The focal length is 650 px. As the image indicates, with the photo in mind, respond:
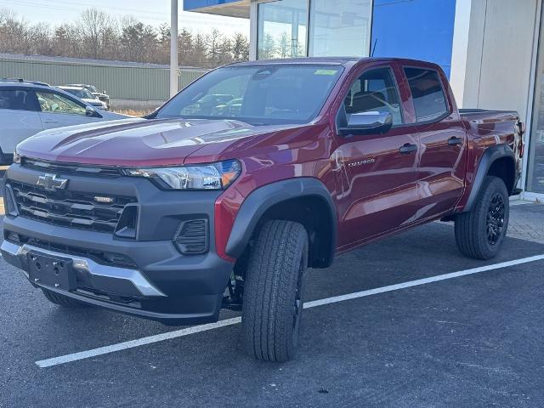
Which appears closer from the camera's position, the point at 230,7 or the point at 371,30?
the point at 371,30

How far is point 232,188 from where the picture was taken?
130 inches

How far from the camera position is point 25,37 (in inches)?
2534

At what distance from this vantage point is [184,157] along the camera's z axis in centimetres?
325

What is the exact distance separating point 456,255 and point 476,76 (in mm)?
4226

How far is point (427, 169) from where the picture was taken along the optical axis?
5.07 meters

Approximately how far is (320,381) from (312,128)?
1.47 metres

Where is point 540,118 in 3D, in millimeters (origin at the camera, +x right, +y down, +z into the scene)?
(4118, -1312, 10031)

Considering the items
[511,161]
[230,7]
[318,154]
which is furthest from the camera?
[230,7]

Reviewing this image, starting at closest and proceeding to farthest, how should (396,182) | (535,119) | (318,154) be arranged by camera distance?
1. (318,154)
2. (396,182)
3. (535,119)

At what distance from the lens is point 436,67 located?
5734 mm

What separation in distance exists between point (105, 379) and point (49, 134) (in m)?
1.50

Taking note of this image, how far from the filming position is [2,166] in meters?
12.7

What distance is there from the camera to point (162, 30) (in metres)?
70.1

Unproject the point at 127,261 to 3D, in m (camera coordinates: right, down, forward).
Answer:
(-0.72, 0.29, 3.25)

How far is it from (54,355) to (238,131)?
1721 millimetres

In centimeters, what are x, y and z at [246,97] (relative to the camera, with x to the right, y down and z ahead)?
(-19, -77, 472)

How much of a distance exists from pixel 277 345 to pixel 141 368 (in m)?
0.80

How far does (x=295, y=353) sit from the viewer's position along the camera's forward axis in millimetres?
3896

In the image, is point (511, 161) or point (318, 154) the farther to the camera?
point (511, 161)

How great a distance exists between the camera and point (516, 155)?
20.9 feet

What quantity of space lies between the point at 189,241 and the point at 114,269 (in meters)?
0.40

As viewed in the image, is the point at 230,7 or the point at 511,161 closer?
the point at 511,161
